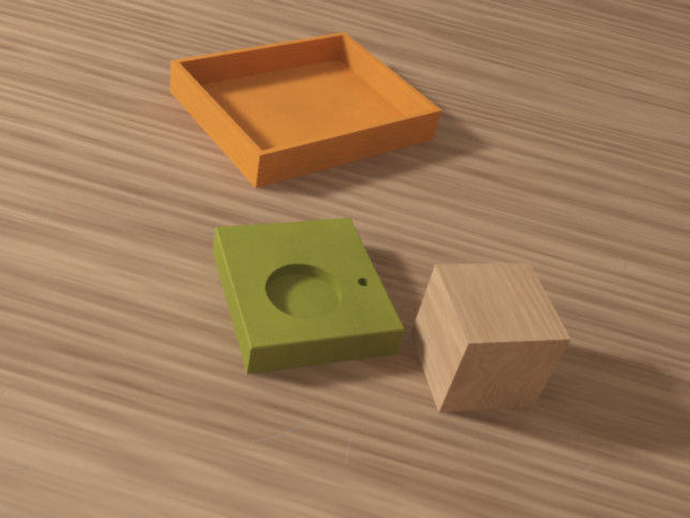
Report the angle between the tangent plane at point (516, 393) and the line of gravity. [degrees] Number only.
0
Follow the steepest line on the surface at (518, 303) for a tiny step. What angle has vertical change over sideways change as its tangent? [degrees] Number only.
0
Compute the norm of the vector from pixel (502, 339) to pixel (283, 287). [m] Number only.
0.09
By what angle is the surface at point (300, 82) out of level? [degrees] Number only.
0
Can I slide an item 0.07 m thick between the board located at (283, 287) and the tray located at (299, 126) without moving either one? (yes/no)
no
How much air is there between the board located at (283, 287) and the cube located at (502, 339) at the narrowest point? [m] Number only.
0.01
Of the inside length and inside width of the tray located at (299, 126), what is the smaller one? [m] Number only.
0.09
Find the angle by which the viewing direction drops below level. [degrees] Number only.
41
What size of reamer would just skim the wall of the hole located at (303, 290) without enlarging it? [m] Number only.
0.03
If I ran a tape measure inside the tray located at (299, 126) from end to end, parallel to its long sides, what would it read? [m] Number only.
0.11
